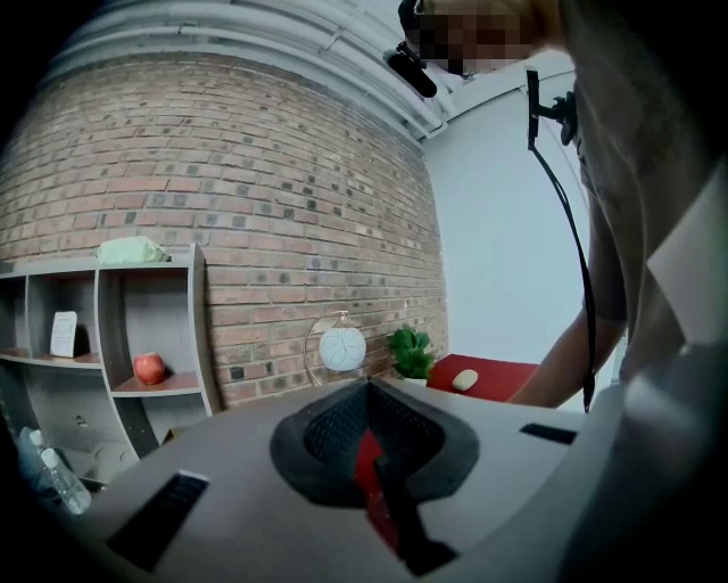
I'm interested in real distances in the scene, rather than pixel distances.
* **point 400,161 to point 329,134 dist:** 23.8 in
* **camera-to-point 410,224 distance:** 40.6 in
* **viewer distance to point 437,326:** 45.4 in
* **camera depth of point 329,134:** 27.1 in
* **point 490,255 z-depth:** 39.9 in
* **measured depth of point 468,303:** 45.0 in
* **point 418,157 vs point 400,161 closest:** point 400,161
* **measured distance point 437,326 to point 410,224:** 28.4 in
